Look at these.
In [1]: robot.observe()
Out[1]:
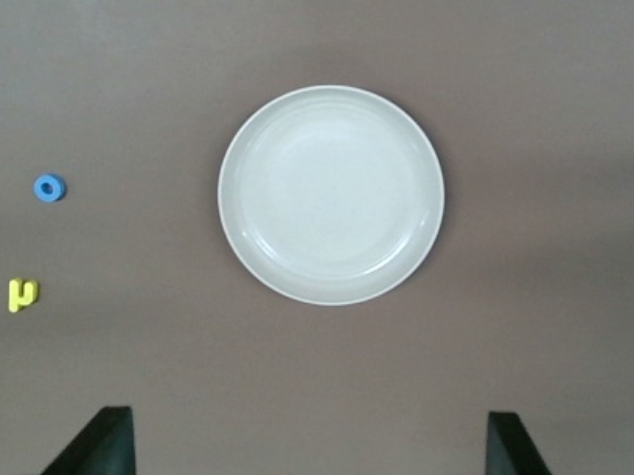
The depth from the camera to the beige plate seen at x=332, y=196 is 0.547 meters.
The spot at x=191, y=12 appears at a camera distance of 0.518 meters.
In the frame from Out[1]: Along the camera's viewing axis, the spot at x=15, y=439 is 0.655 meters out.
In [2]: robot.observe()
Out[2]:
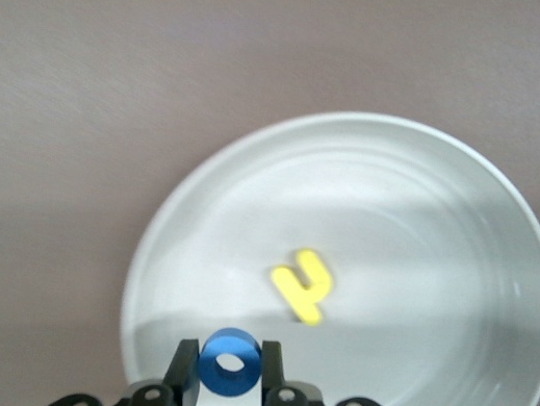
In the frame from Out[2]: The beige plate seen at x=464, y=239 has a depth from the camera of 0.195 meters.
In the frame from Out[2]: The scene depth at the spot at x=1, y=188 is 0.194 meters.
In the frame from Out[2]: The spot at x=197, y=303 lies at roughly 0.194 meters from the camera.
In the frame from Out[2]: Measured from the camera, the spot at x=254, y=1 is 0.190 meters away.
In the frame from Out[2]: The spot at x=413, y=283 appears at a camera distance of 0.200 meters.
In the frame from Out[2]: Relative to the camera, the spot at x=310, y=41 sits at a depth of 0.193 meters.
